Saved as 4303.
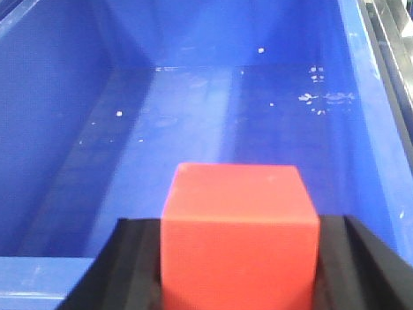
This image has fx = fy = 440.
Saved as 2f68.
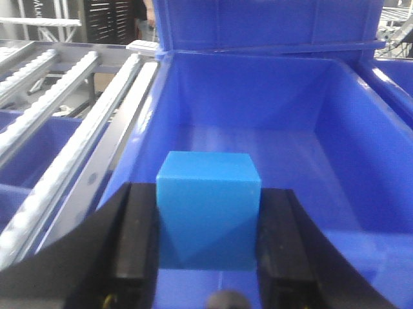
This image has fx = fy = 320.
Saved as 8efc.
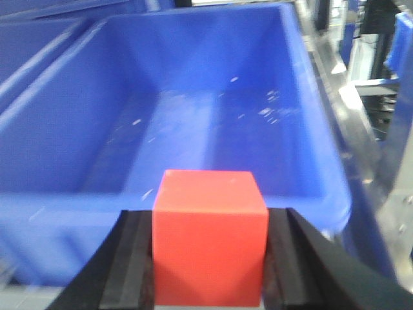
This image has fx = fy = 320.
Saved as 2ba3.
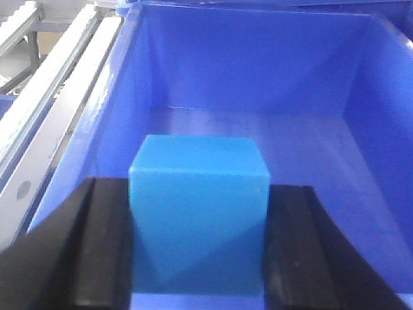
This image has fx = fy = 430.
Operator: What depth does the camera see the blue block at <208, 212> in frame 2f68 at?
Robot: Roughly 105mm from the viewpoint.
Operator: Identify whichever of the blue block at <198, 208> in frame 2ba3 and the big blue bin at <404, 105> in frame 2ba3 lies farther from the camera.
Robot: The farther one is the big blue bin.
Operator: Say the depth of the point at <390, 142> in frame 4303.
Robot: Looks like 260mm.
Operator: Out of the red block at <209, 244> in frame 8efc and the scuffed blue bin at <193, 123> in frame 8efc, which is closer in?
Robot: Should be the red block.
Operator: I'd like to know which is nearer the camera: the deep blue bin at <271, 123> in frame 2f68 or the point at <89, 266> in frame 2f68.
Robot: The point at <89, 266> in frame 2f68.
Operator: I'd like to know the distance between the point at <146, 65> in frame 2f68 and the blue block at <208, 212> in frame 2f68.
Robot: Close to 908mm.
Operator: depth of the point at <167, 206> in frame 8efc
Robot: About 91mm.
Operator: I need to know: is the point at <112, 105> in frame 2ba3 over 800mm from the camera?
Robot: no
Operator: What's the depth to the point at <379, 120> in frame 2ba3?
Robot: Approximately 547mm.
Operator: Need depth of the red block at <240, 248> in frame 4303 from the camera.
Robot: The red block at <240, 248> in frame 4303 sits about 94mm away.
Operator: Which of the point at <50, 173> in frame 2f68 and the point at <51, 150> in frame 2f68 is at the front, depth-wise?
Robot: The point at <50, 173> in frame 2f68, it seems.
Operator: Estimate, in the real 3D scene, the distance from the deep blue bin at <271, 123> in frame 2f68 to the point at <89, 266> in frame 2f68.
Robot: About 651mm apart.
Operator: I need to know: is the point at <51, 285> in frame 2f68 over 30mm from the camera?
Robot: yes
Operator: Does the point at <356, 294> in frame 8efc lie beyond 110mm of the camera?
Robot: no
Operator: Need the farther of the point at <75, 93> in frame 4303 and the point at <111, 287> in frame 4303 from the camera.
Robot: The farther one is the point at <75, 93> in frame 4303.
